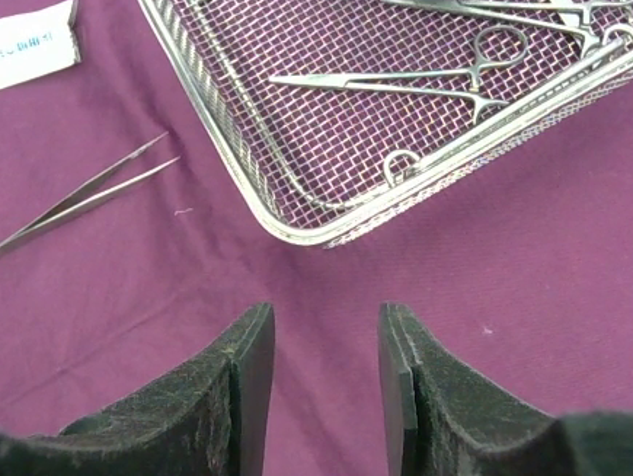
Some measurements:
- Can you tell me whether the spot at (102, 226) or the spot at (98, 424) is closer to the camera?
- the spot at (98, 424)
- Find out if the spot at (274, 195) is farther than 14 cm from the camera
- yes
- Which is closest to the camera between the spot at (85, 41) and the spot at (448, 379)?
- the spot at (448, 379)
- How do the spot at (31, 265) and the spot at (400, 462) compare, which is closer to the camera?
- the spot at (400, 462)
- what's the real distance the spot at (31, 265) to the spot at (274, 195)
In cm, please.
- 14.6 cm
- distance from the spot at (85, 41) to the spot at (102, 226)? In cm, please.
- 11.4 cm
